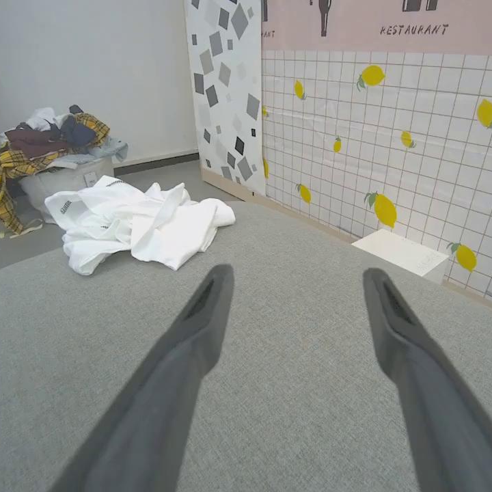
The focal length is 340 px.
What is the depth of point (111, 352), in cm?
31.4
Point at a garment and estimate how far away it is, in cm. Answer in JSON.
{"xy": [153, 224], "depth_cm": 45.1}
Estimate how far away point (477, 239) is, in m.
0.841
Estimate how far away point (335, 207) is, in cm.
117.0
